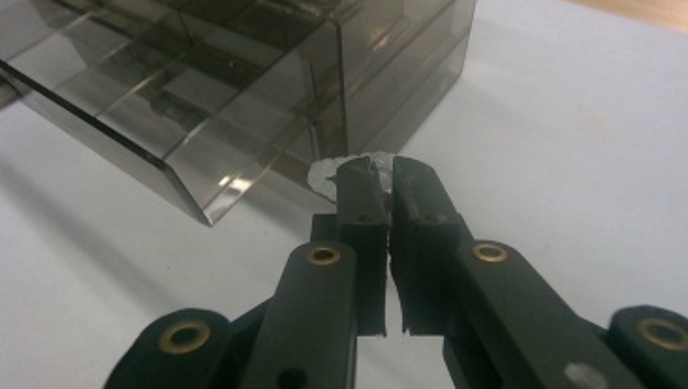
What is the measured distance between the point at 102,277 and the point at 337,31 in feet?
0.529

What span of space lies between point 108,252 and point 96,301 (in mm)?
26

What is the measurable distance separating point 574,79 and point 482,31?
7.9cm

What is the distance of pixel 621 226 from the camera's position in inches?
7.81

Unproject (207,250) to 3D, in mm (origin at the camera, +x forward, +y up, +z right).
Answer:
(203, -28, -67)

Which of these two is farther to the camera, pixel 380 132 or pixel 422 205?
pixel 380 132

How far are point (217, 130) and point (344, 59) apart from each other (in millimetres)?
53

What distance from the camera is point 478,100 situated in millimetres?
260

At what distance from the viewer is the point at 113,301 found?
190mm

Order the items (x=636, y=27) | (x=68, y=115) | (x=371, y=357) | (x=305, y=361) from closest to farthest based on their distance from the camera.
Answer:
(x=305, y=361)
(x=68, y=115)
(x=371, y=357)
(x=636, y=27)

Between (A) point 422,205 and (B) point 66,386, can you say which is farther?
(B) point 66,386

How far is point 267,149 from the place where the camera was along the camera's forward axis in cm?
13.9

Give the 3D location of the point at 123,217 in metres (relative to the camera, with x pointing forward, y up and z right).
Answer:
(0.219, -0.012, -0.118)

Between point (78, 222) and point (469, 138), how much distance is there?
22.2cm

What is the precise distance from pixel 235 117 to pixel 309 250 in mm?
63

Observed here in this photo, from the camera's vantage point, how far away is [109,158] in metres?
0.142

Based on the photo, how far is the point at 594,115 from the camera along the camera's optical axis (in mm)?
246

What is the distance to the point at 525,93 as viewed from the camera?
26.2cm

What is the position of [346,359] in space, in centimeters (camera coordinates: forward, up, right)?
(5.2, -2.1, 0.0)

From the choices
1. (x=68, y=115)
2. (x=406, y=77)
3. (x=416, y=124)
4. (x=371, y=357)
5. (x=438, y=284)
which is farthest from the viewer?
(x=416, y=124)

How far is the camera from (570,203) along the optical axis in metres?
0.208

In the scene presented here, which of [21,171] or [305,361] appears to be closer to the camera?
[305,361]

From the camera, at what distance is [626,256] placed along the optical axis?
0.619 feet
